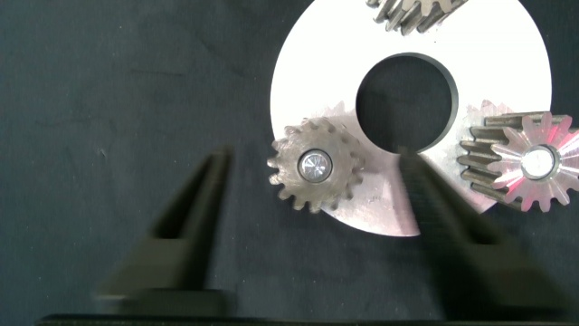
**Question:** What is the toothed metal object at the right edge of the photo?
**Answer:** It is a silver metal gear.

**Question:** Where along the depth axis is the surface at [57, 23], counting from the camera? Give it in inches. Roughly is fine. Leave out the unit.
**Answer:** 6

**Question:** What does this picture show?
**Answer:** A gripper's two dark fingers reach over a dark surface toward a pale round plate with a hole in the middle and metal gears mounted around it.

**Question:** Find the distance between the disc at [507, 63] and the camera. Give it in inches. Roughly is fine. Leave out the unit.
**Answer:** 6

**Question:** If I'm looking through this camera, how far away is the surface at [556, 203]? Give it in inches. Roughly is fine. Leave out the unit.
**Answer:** 6

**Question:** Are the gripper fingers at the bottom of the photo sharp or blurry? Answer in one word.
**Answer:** Blurry

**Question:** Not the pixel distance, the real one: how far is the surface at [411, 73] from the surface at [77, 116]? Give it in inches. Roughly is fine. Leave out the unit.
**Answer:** 7

